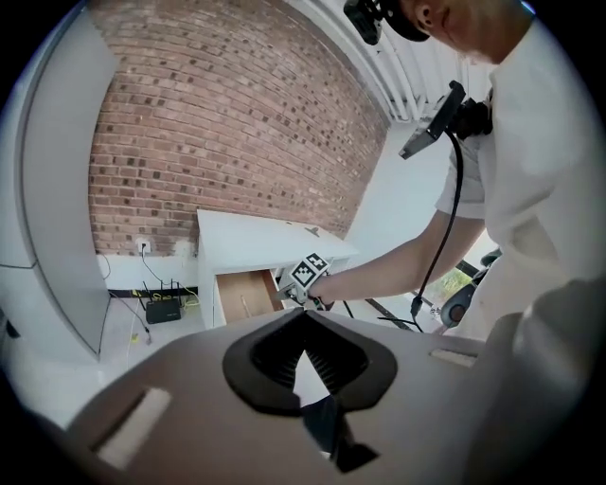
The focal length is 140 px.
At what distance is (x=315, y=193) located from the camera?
1431 mm

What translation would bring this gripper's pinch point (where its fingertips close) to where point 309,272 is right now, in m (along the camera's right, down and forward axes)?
(0.006, 0.023, 0.241)

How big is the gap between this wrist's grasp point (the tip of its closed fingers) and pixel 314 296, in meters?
0.267

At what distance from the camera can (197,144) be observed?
2.127ft

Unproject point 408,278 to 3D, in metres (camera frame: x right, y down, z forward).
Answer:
(0.216, 0.077, 0.250)

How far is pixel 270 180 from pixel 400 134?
206.2cm

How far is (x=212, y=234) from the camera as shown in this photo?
2.001 ft

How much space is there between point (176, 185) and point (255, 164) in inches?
21.59

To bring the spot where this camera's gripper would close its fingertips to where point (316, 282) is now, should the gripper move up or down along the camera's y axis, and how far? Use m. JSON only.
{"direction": "down", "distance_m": 0.052}

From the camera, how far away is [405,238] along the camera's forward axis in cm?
165.2

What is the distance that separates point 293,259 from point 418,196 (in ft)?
6.123

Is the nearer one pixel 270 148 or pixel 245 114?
pixel 245 114

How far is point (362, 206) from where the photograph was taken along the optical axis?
2056mm

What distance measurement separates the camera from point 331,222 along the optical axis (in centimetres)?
184.2

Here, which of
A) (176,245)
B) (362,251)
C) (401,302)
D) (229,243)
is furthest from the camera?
(362,251)

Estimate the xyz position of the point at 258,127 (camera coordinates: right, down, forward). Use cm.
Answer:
(-31.3, -78.9, 80.7)

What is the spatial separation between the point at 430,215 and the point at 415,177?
542 millimetres

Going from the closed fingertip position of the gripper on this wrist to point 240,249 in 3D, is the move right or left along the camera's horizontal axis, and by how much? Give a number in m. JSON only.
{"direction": "left", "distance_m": 0.285}

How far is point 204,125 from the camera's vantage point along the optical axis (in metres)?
0.612

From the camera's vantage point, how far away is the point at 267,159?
0.970 metres

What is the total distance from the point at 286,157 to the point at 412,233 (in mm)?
1736

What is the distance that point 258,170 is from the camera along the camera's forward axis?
979mm

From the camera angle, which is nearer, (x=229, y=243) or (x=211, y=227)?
(x=229, y=243)

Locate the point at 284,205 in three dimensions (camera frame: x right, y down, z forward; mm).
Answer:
(-173, -333, 1271)

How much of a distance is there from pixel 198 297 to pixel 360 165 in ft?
7.328

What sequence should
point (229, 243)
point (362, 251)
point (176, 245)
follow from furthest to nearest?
point (362, 251) → point (176, 245) → point (229, 243)

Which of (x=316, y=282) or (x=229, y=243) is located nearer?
(x=316, y=282)
